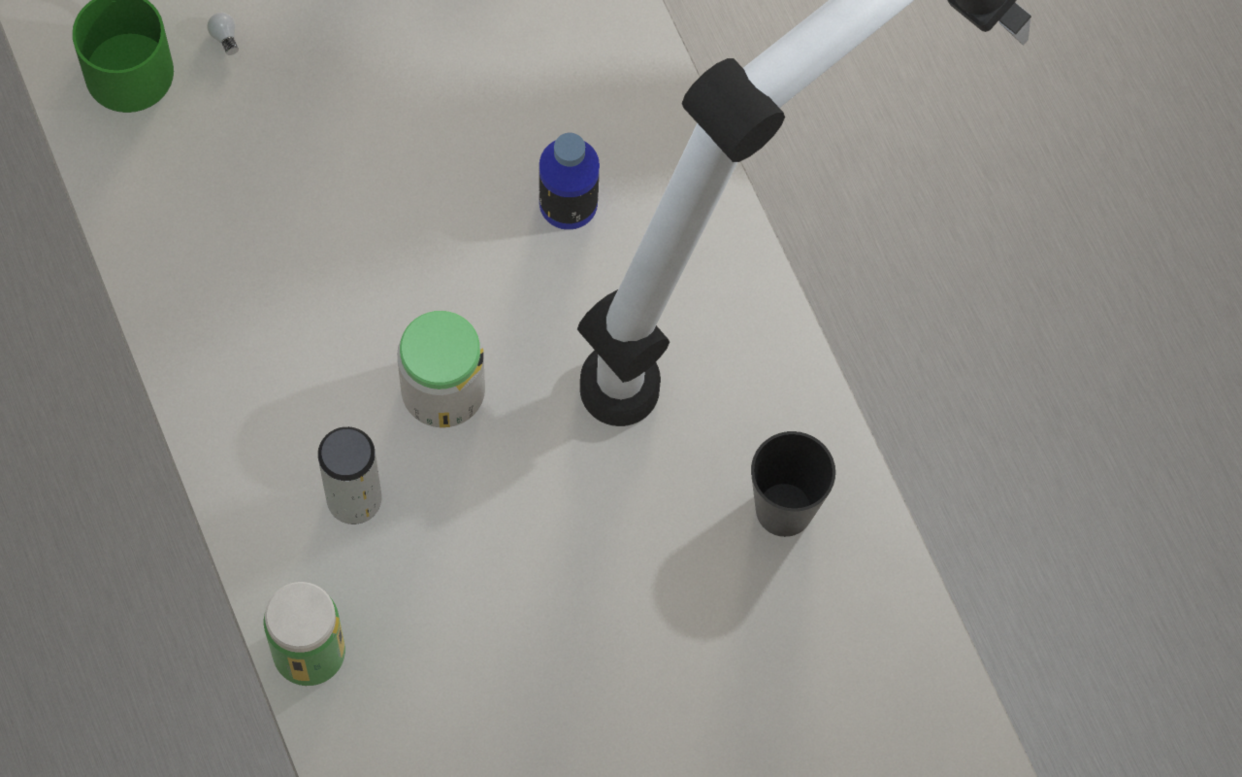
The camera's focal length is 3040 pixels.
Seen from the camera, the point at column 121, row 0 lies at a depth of 3.03 m.
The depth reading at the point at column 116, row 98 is 3.04 m.
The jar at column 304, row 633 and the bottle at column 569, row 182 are 0.52 m apart.
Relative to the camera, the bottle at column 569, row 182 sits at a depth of 2.94 m.
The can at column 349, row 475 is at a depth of 2.79 m.
